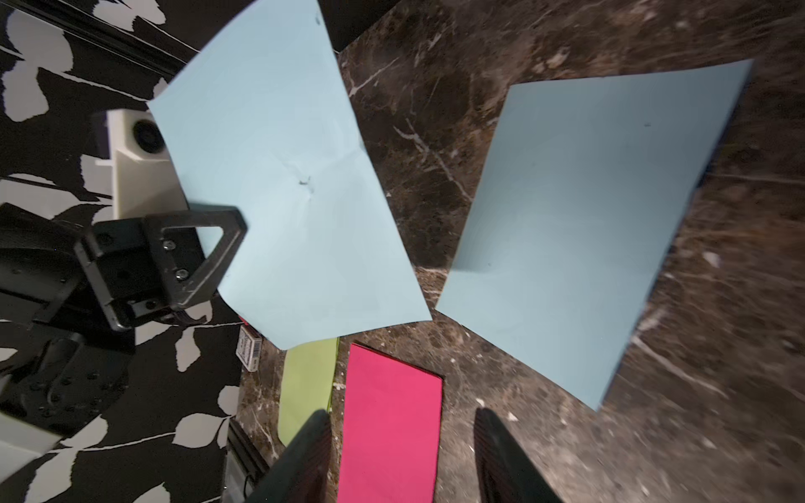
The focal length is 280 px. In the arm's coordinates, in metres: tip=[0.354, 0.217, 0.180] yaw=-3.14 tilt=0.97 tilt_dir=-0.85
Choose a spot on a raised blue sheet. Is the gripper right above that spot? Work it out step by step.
Raised blue sheet: pixel (286, 183)
Where the gripper would land: (553, 367)
Gap right in the image ≈ -0.073 m
Gap up in the image ≈ 0.098 m
Image right, in the arm's axes = (cos(yaw), sin(yaw)) = (cos(-3.14), sin(-3.14)) = (-1.000, -0.002)
Image up, in the arm's axes = (-sin(yaw), cos(yaw)) = (0.002, -1.000)
Move = gap right × image right + gap up × image up = -0.073 × (-1.000, -0.002) + 0.098 × (0.002, -1.000) = (0.073, -0.098) m
New position = tip + move = (0.354, 0.217) + (0.073, -0.098) = (0.427, 0.119) m
Length of the move = √(0.073² + (-0.098)²) = 0.122 m
Lined up (within 0.02 m)? 0.122 ≥ 0.02, so no
